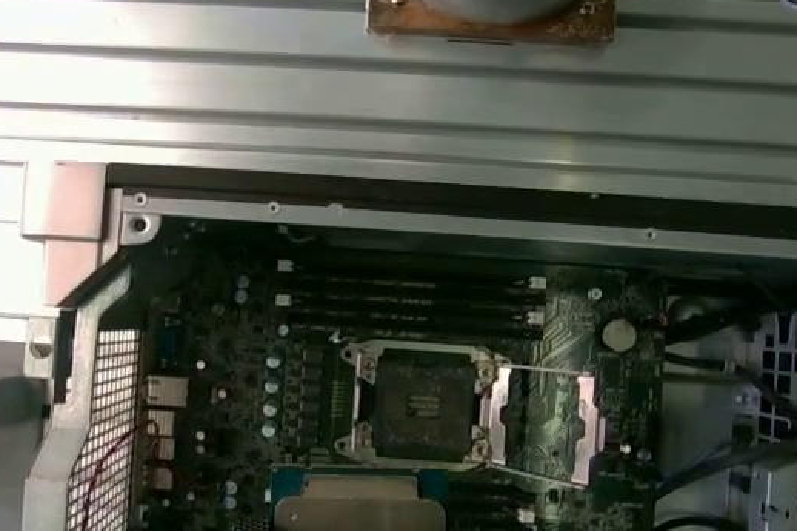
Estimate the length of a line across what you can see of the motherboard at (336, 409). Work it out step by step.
Physical size ~ 30.2 cm
Endpoints: (147, 394), (656, 436)
Size in pixels = sqrt((656 - 147)**2 + (436 - 394)**2) = 511 px
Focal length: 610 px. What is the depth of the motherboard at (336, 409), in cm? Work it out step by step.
Depth = focal length * physical size / size in pixels = 610 * 30.2 / 511 = 36.1 cm
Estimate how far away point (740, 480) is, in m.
0.371
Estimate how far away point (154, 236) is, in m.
0.229
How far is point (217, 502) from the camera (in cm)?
37.1
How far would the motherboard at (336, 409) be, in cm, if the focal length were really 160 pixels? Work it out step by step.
Depth = focal length * physical size / size in pixels = 160 * 30.2 / 511 = 9.5 cm
